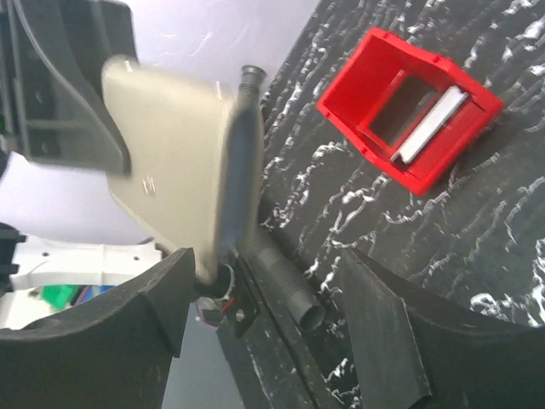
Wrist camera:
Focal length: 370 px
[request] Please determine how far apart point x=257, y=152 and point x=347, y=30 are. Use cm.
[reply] 55.5 centimetres
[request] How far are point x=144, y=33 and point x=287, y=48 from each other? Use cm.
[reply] 27.5 centimetres
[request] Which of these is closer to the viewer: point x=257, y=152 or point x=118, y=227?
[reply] Point x=257, y=152
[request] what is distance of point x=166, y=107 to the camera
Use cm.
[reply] 15.7 centimetres
